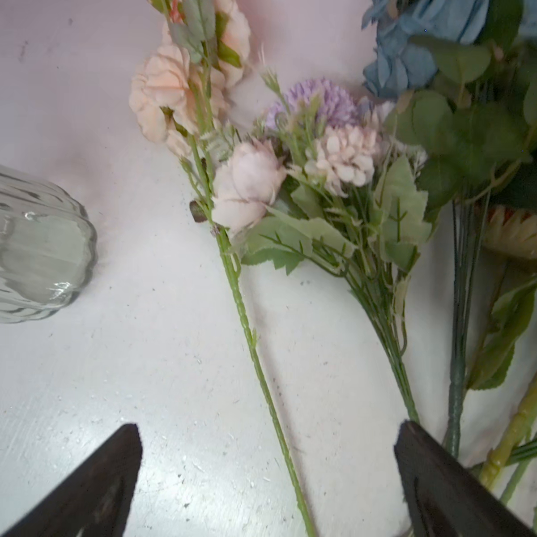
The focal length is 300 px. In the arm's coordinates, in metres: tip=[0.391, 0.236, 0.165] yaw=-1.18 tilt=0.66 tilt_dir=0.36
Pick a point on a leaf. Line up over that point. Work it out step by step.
Leaf: at (460, 60)
Going straight down, the gripper lands at: (269, 373)
Error right in the image ≈ 0.121 m
Error up in the image ≈ 0.191 m
Image right, in the arm's axes = (cos(yaw), sin(yaw)) = (cos(-1.18), sin(-1.18)) = (0.381, -0.925)
Image up, in the arm's axes = (-sin(yaw), cos(yaw)) = (0.925, 0.381)
Move = error right · image right + error up · image up = 0.121 · (0.381, -0.925) + 0.191 · (0.925, 0.381) = (0.223, -0.039) m
Target = tip + move = (0.391, 0.236) + (0.223, -0.039) = (0.614, 0.197) m
Length of the move = √(0.223² + (-0.039)²) = 0.226 m
Lined up before moving (within 0.02 m)? 0.226 ≥ 0.02, so no
